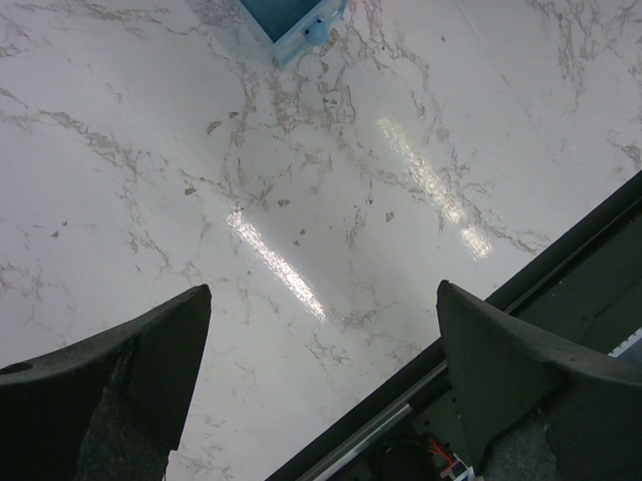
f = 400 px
lateral correction for the light blue bin located at column 284, row 37 (millimeters; use signs: + is right) ... -28
sensor-to-light blue bin located at column 284, row 37 distance (millimeters) ... 274
